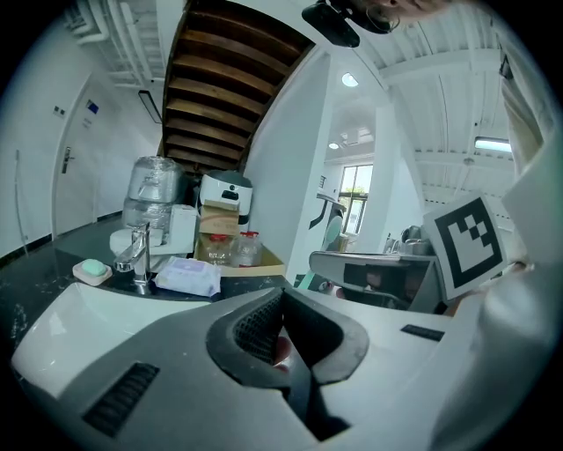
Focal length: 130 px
which farther the point at 301,121 vs the point at 338,269: the point at 301,121
the point at 301,121 / the point at 276,270 distance: 122.9 centimetres
spatial distance the point at 266,247 to the point at 254,218: 48.9 centimetres
farther one between the point at 254,218 and the point at 276,270: the point at 254,218
